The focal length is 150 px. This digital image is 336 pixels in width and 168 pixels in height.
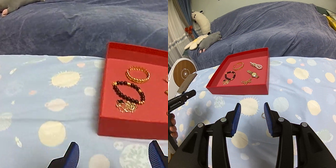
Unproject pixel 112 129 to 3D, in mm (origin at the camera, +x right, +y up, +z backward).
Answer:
(39, -65, -204)

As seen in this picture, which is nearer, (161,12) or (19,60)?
(19,60)

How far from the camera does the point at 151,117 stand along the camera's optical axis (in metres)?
0.246

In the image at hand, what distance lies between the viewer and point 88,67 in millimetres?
364

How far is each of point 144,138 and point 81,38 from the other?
67.3 cm

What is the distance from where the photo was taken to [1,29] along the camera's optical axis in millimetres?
828

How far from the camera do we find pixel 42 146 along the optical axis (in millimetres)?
207

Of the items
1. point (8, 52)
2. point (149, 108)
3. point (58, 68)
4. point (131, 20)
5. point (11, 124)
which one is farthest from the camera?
point (8, 52)

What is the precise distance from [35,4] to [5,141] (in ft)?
3.384

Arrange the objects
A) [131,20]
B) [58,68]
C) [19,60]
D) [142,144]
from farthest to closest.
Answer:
[131,20] → [19,60] → [58,68] → [142,144]

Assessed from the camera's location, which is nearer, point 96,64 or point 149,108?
point 149,108

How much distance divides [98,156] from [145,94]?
0.549 ft

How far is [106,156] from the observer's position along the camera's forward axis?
0.194 meters

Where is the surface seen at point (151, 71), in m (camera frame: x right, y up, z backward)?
(0.171, 0.035, -0.355)

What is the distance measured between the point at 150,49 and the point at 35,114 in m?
0.311

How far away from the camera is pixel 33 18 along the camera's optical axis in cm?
79.5

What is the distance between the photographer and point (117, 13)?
78.5 cm

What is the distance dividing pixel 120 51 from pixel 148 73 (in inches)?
3.68

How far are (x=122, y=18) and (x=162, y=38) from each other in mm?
238

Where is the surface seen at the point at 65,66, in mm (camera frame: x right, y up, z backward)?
(-46, 43, -362)

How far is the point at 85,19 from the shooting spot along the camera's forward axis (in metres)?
0.755

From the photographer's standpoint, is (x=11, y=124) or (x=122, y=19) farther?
(x=122, y=19)

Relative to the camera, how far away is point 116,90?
11.67 inches
